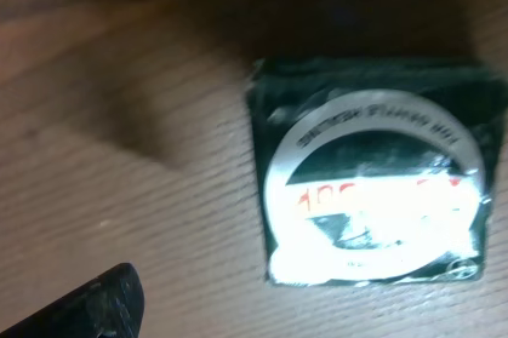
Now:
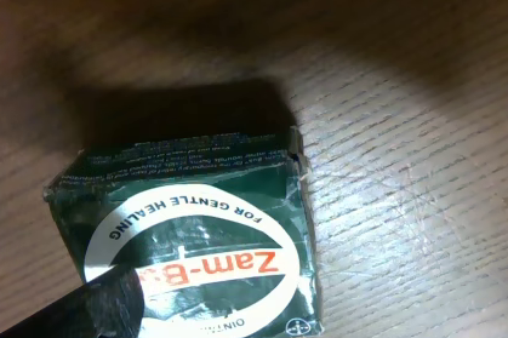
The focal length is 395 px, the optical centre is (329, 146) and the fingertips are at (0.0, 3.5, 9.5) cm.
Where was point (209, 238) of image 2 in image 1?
[393, 157]
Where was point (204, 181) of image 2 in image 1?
[411, 89]
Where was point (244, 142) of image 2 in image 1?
[438, 61]
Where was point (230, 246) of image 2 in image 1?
[413, 169]
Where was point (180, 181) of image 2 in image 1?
[386, 86]
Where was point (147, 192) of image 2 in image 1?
[348, 96]
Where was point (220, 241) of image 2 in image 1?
[404, 162]
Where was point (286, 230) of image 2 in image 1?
[480, 155]
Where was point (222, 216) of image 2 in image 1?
[416, 132]
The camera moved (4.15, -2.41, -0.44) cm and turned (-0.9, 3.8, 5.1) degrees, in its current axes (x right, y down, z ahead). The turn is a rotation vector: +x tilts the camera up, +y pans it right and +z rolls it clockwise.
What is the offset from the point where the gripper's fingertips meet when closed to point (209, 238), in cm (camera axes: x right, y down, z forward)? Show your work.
Match in image 1: (393, 157)
Lens distortion: small
With the camera's turn undone = (393, 157) rotated by (0.9, -3.8, -5.1) degrees = (367, 146)
Shift in x = 367 − 209 = 158 px
Pixels from centre = 367 − 329 = 38 px
Depth = (focal length × move right − pixels from centre × move ahead) ÷ shift = (395 × 4.15 − 38 × (-0.44)) ÷ 158 = (1639.25 − (-16.72)) ÷ 158 = 1655.97 ÷ 158 = 10.5 cm
Right of the camera = (x − centre x) × depth ÷ focal length = (209 − 329) × 10.5 ÷ 395 = -3.2 cm
Down from the camera = (y − centre y) × depth ÷ focal length = (238 − 146) × 10.5 ÷ 395 = 2.4 cm
From the fingertips = (right, down, depth) − fingertips = (-3.2, 2.4, 10.5) − (0.0, 3.5, 9.5) = (-3.2, -1.1, 1.0) cm
Would closing now pinch that exact spot? maybe
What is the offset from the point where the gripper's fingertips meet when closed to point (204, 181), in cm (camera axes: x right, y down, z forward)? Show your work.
Match in image 1: (411, 89)
Lens distortion: small
With the camera's turn undone = (411, 89) rotated by (0.9, -3.8, -5.1) degrees = (379, 77)
Shift in x = 379 − 204 = 175 px
Pixels from centre = 379 − 329 = 50 px
Depth = (focal length × move right − pixels from centre × move ahead) ÷ shift = (395 × 4.15 − 50 × (-0.44)) ÷ 175 = (1639.25 − (-22)) ÷ 175 = 1661.25 ÷ 175 = 9.5 cm
Right of the camera = (x − centre x) × depth ÷ focal length = (204 − 329) × 9.5 ÷ 395 = -3.0 cm
Down from the camera = (y − centre y) × depth ÷ focal length = (181 − 146) × 9.5 ÷ 395 = 0.8 cm
From the fingertips = (right, down, depth) − fingertips = (-3.0, 0.8, 9.5) − (0.0, 3.5, 9.5) = (-3.0, -2.7, 0.0) cm
Would closing now pinch that exact spot? no
